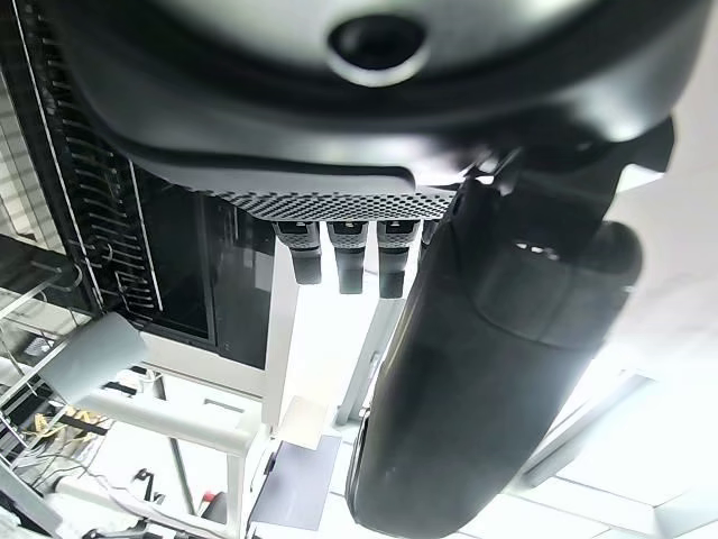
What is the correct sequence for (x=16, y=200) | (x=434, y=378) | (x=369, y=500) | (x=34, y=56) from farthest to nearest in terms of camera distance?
(x=16, y=200), (x=34, y=56), (x=369, y=500), (x=434, y=378)

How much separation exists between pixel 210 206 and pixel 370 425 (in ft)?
1.556

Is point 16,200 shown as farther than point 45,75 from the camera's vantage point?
Yes

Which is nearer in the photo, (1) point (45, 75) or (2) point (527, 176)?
(2) point (527, 176)

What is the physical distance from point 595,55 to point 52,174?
2.188 ft

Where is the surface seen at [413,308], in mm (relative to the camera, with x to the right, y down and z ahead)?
(8, 5, 67)

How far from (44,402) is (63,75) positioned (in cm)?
42.3

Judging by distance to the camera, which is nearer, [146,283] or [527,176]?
[527,176]

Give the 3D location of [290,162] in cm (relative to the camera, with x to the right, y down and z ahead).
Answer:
(-1.5, -2.1, 5.8)

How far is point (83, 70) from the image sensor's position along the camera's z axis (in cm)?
4.7

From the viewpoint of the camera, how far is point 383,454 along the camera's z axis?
80 mm

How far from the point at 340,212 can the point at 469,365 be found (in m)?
0.078

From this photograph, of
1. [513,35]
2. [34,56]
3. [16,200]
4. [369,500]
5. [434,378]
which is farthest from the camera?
[16,200]

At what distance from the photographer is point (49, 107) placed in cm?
42.1

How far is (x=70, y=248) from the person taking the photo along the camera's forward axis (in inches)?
21.86

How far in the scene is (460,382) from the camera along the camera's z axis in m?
0.066

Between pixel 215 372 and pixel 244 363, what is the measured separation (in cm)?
9.1

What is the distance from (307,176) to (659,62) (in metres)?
0.051

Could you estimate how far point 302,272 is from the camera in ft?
0.638

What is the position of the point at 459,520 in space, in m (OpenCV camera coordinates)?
(0.021, 0.059, 0.086)

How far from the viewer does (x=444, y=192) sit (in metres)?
0.092

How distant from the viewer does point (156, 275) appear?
0.587m

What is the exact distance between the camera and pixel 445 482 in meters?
0.078
